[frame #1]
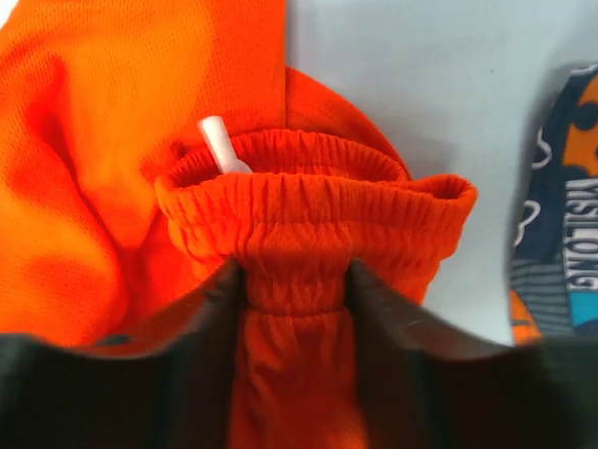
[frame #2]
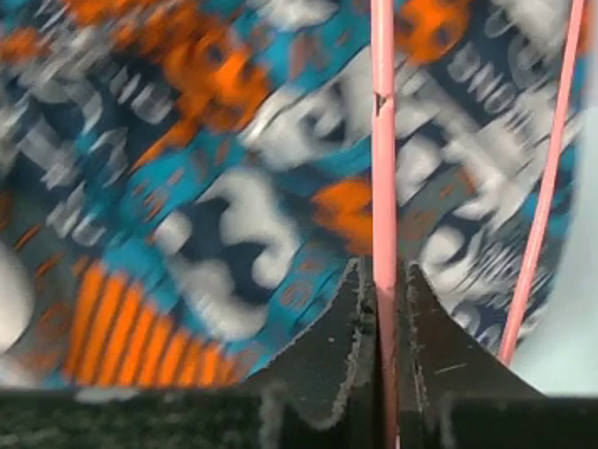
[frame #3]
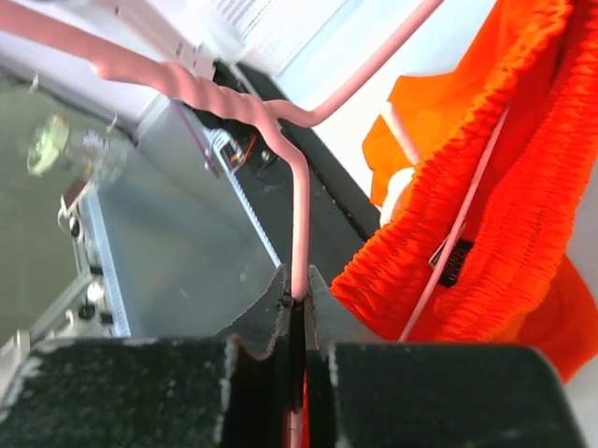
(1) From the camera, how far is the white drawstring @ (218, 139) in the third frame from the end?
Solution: 14.0cm
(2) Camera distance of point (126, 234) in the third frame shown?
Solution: 79.2cm
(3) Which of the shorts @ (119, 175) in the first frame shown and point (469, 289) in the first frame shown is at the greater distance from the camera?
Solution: point (469, 289) in the first frame shown
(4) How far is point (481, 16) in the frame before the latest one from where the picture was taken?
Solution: 30.2cm
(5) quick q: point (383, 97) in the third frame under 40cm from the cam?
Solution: nope
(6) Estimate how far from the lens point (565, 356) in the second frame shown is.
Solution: 53.5cm
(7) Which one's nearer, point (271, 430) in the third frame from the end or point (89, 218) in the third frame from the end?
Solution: point (271, 430) in the third frame from the end
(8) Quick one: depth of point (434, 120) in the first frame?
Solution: 19.3cm
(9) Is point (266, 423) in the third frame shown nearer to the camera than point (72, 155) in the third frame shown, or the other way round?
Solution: point (266, 423) in the third frame shown
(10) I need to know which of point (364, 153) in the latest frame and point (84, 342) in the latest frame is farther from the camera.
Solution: point (364, 153) in the latest frame
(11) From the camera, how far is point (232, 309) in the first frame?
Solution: 11.2cm
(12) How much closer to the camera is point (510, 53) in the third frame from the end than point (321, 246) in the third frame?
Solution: 33.3cm
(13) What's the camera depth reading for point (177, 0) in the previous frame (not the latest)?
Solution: 28.3cm
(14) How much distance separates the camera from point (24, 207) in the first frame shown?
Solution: 13.8cm
